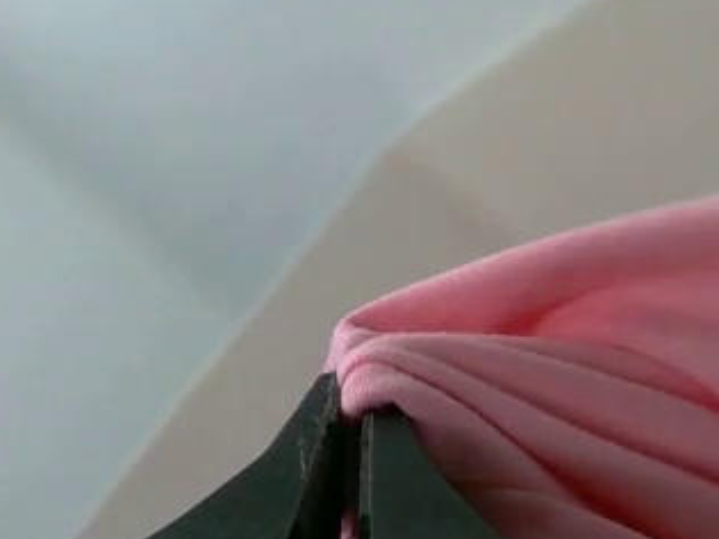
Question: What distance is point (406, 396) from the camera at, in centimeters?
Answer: Somewhere near 12.5 centimeters.

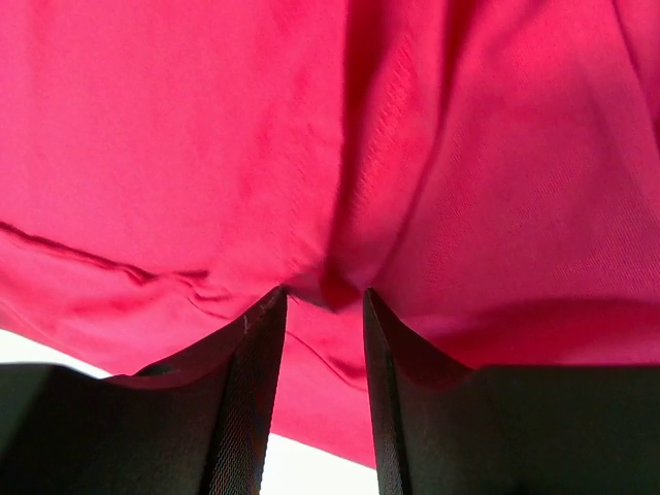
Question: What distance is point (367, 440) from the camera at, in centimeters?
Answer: Somewhere near 20.8 centimeters.

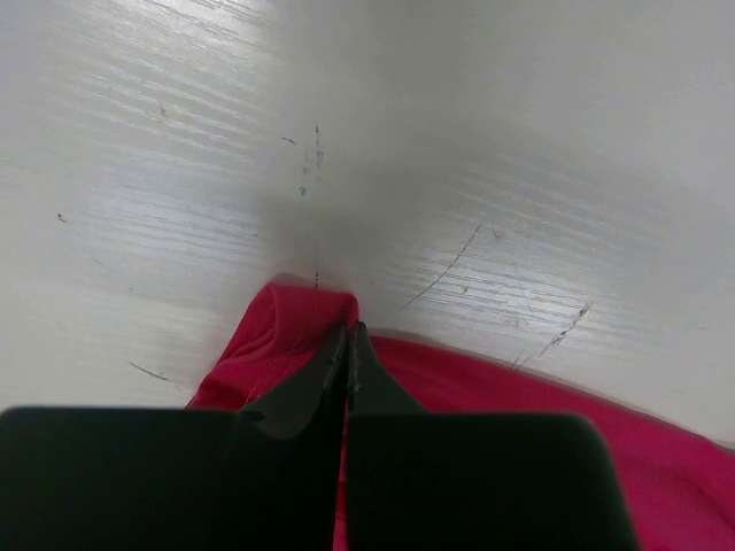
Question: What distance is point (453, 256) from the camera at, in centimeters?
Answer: Somewhere near 14.1 centimeters.

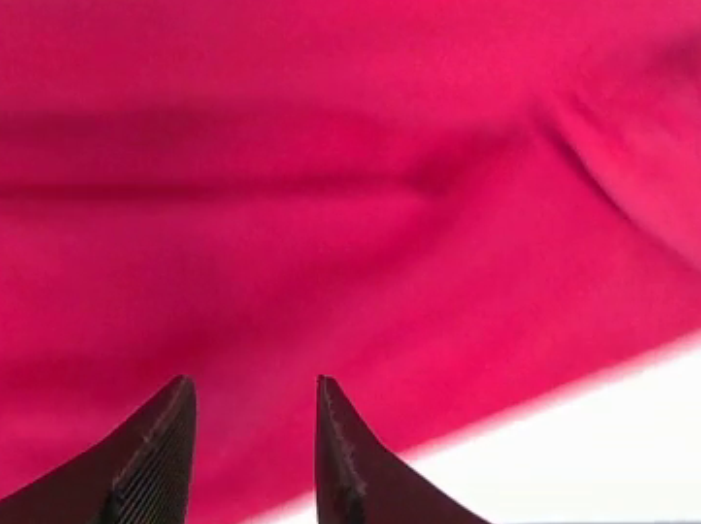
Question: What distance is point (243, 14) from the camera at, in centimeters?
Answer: Somewhere near 19.7 centimeters.

